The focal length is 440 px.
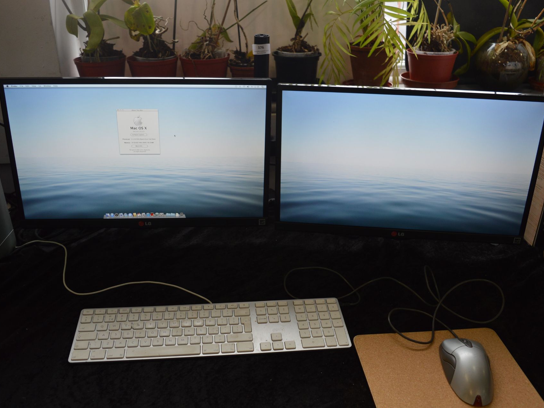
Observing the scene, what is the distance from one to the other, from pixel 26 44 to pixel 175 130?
61 cm

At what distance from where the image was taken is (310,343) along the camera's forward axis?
794mm

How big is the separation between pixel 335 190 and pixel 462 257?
0.39m

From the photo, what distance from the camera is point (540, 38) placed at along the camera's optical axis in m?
1.39

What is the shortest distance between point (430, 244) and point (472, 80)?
27.0 inches

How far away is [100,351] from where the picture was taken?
30.2 inches

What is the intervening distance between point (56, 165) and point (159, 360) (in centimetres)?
45

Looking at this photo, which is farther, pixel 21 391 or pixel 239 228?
pixel 239 228

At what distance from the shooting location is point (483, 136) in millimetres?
858

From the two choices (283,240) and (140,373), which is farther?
(283,240)

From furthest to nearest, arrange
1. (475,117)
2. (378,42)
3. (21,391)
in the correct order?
(378,42)
(475,117)
(21,391)

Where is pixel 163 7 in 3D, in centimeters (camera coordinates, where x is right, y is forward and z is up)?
(-33, 136, 60)

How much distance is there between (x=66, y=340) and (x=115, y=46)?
3.08ft

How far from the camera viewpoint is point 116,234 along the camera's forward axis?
113 centimetres

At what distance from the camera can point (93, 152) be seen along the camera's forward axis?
904 mm

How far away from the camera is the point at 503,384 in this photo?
2.41 feet

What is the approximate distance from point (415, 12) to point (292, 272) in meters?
0.86

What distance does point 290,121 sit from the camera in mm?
888

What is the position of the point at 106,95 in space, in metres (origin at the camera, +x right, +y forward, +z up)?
(-0.33, 0.87, 0.22)

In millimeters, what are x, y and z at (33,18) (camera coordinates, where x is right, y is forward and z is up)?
(-626, 1162, 489)

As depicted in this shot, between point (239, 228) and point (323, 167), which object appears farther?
point (239, 228)

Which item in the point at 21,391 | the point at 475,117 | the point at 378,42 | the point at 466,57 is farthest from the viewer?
the point at 466,57

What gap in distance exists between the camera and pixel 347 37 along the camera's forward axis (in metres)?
1.26
